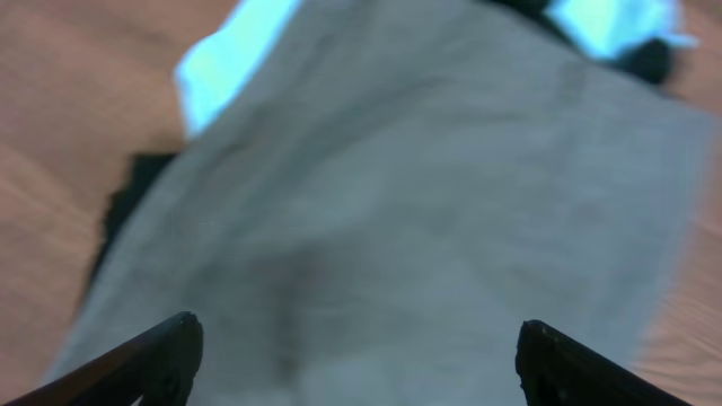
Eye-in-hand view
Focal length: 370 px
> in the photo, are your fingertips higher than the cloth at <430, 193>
No.
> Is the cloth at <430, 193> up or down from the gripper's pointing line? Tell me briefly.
Move the gripper down.
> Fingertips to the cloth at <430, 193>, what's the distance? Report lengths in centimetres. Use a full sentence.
Measured from the fingertips, the cloth at <430, 193> is 14.6 cm away.
